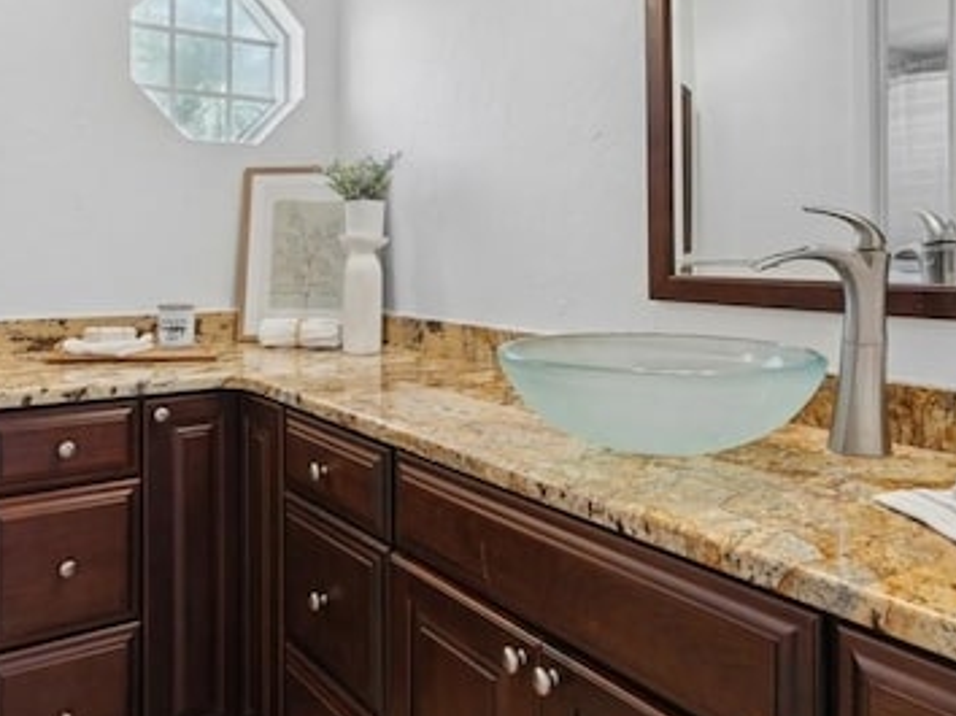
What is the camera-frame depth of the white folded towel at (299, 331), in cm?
235.2
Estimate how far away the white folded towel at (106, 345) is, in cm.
212.1
